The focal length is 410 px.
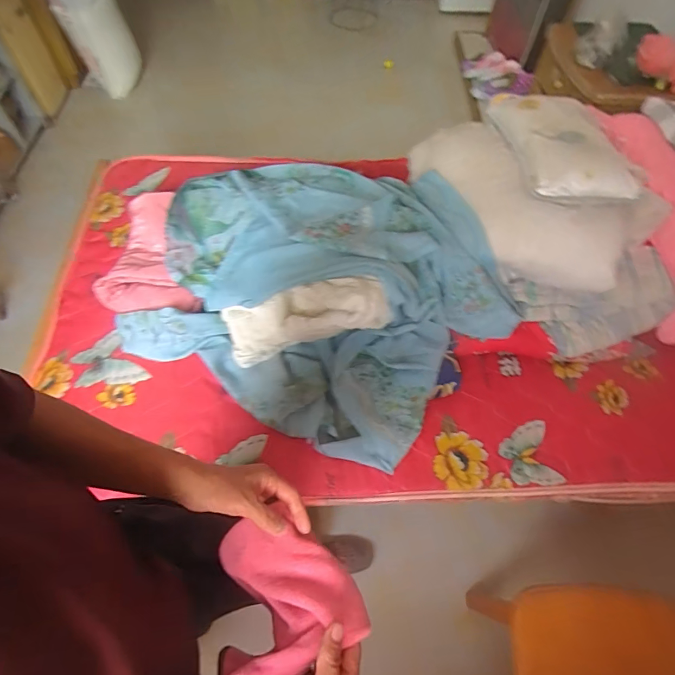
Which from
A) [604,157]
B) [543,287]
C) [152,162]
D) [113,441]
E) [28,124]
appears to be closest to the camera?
[113,441]

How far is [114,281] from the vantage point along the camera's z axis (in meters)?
1.09

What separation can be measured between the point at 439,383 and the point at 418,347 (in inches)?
4.01

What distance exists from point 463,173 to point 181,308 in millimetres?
847

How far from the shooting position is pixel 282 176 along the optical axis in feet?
3.98

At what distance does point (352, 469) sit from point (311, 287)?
437mm

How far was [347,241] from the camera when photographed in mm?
989

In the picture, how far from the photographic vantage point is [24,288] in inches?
63.47

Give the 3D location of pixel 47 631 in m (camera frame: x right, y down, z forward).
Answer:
(-0.160, 0.163, 0.227)

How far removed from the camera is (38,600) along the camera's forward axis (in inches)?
8.92

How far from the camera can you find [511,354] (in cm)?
109.2

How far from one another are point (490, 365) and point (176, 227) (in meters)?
0.96

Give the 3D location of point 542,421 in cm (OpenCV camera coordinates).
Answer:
(50.8, 20.8, 101.9)

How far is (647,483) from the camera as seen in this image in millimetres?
958

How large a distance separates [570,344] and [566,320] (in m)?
0.06

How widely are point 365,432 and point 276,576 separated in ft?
1.82

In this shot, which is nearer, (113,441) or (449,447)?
(113,441)

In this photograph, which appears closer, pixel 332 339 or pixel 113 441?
pixel 113 441

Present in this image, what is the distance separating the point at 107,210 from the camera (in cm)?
129.2

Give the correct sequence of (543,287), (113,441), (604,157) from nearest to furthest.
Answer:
(113,441)
(604,157)
(543,287)

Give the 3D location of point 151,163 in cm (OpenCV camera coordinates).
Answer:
(-65.6, -61.5, 145.2)

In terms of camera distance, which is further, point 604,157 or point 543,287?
point 543,287

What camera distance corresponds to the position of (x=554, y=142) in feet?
3.08
